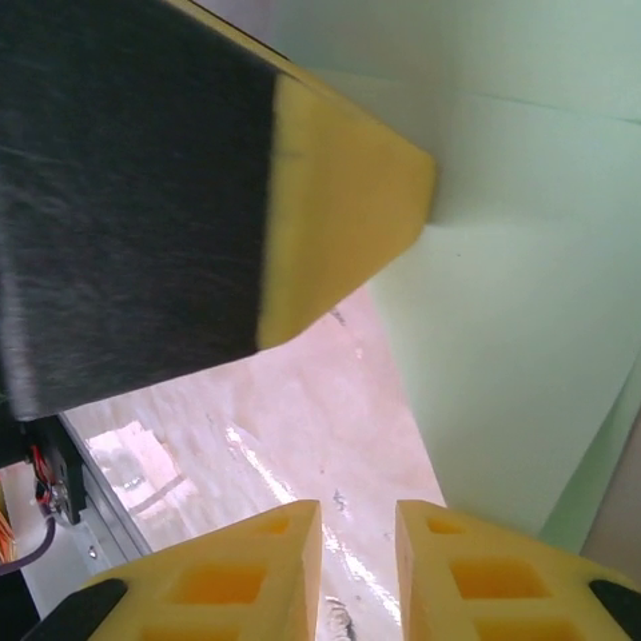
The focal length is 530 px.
* **the pale green paper @ [518, 307] offset left or right of the jaws:** Right by 0.026 metres.
* **jaw tips to the pale green paper @ [518, 307] forward along the gripper's axis:** 0.010 metres.
* **Aim at the pale green paper @ [518, 307] image vertical direction:** Up.
